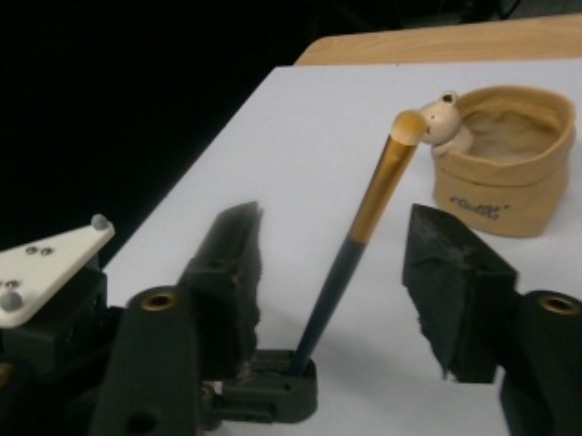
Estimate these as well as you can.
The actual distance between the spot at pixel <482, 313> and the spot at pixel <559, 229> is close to 231 mm.
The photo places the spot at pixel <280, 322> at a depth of 311 mm.
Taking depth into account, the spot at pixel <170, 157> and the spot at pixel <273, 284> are 869 mm apart.
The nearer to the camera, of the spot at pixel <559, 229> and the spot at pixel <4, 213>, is the spot at pixel <559, 229>.
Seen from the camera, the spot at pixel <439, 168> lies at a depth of 255 mm.
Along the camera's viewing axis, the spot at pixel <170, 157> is 1110 mm out.
